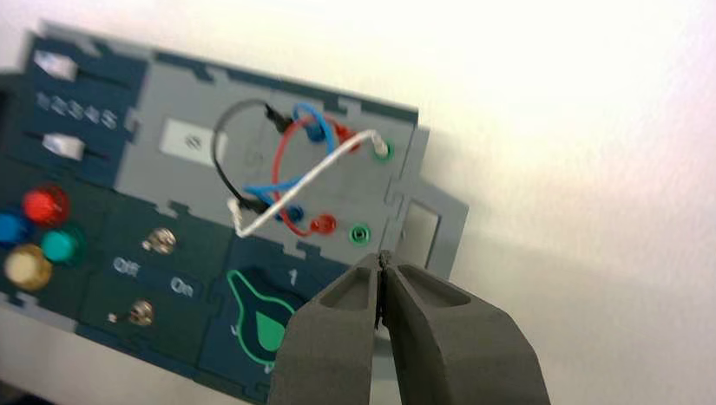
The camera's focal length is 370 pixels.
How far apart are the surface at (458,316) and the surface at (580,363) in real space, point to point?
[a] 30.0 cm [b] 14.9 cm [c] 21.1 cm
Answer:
[a]
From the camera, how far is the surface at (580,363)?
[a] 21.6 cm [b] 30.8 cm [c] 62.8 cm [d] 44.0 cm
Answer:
[b]
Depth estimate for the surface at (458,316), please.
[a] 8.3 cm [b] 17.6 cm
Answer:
[a]
